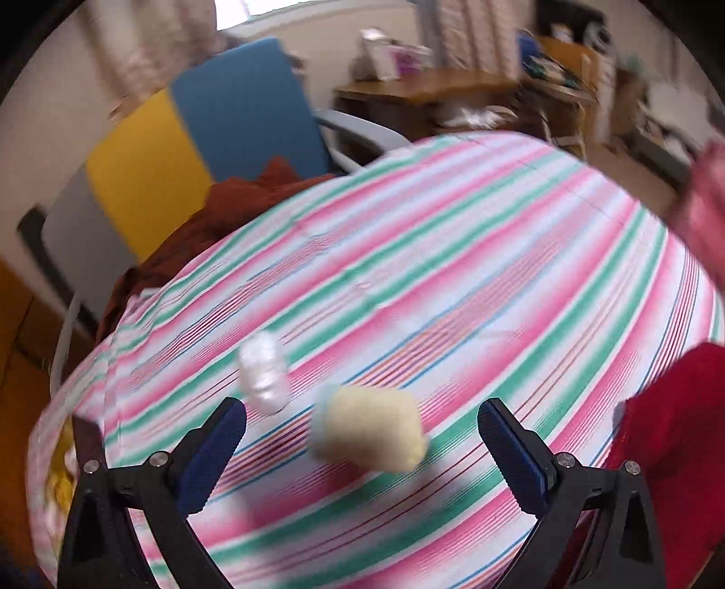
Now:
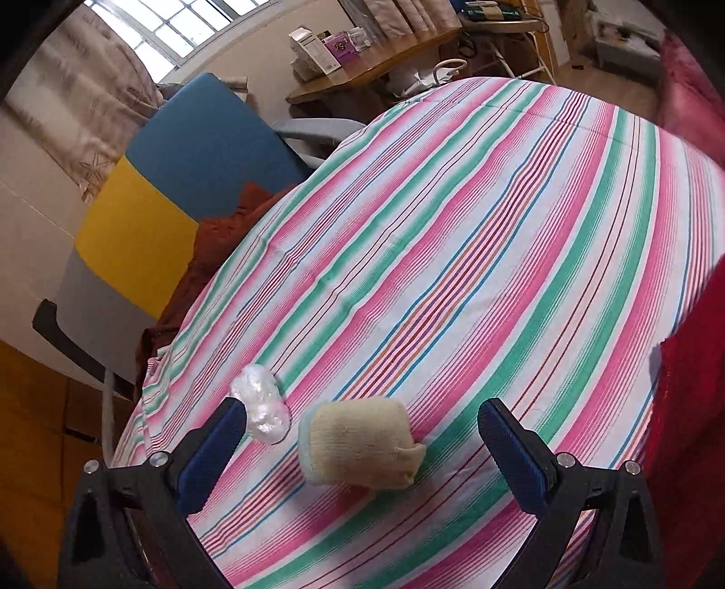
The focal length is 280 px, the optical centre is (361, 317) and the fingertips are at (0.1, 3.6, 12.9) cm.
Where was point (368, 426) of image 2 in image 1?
[385, 412]
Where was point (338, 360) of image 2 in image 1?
[353, 348]
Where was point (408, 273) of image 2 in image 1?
[434, 290]
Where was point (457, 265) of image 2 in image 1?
[478, 296]
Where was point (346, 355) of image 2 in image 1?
[362, 346]
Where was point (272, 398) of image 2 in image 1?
[279, 368]
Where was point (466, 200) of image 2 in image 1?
[495, 244]
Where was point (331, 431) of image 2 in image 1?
[350, 411]
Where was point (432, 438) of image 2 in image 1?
[433, 435]
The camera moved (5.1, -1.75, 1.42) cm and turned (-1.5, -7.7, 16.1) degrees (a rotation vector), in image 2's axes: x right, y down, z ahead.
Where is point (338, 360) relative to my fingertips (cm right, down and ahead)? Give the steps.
Same point in image 1: (353, 348)
Lens distortion: small
Without the rotation = (353, 348) rotated by (1.5, 7.7, -16.1) degrees = (398, 337)
Parallax in x = 398 - 338 = 60 px
Pixels from centre = 398 - 361 = 37 px
Depth = (focal length × move right - pixels from centre × move ahead) / parallax = (280 × 5.1 - 37 × 1.42) / 60 = (1428 - 52.54) / 60 = 1375.46 / 60 = 22.9 cm
Right of the camera = (x - centre x) × depth / focal length = (338 - 361) × 22.9 / 280 = -1.9 cm
Down from the camera = (y - centre y) × depth / focal length = (360 - 317) × 22.9 / 280 = 3.5 cm
From the fingertips = (right, down, depth) - fingertips = (-1.9, 3.5, 22.9) - (0.1, 3.6, 12.9) = (-2.0, -0.1, 10.0) cm
Between the fingers? no
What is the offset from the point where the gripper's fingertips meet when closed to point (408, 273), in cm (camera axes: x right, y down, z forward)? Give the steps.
Same point in image 1: (434, 290)
Lens distortion: small
Without the rotation = (434, 290) rotated by (1.5, 7.7, -16.1) degrees = (464, 256)
Parallax in x = 464 - 408 = 56 px
Pixels from centre = 464 - 361 = 103 px
Depth = (focal length × move right - pixels from centre × move ahead) / parallax = (280 × 5.1 - 103 × 1.42) / 56 = (1428 - 146.26) / 56 = 1281.74 / 56 = 22.9 cm
Right of the camera = (x - centre x) × depth / focal length = (408 - 361) × 22.9 / 280 = 3.8 cm
Down from the camera = (y - centre y) × depth / focal length = (273 - 317) × 22.9 / 280 = -3.6 cm
From the fingertips = (right, down, depth) - fingertips = (3.8, -3.6, 22.9) - (0.1, 3.6, 12.9) = (3.7, -7.2, 10.0) cm
Between the fingers? no
